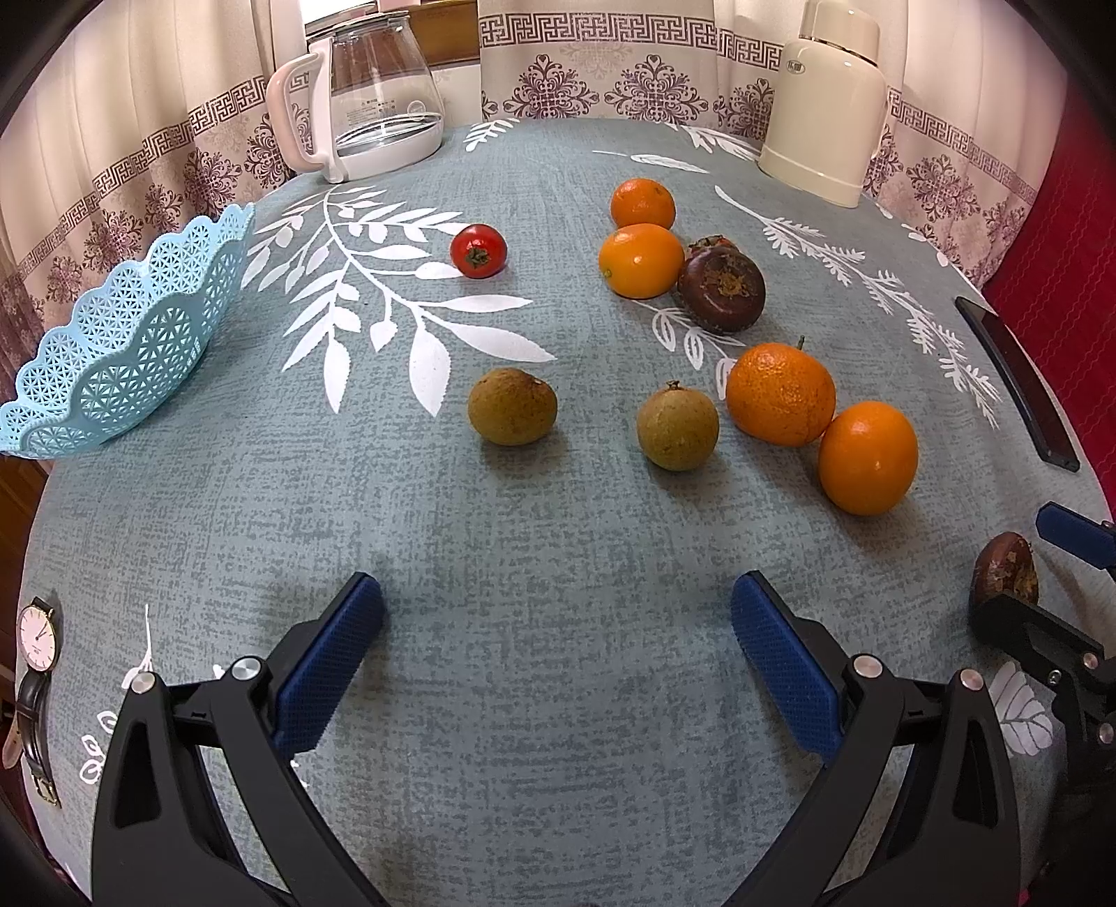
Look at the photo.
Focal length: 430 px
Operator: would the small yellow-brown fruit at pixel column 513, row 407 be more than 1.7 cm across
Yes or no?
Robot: Yes
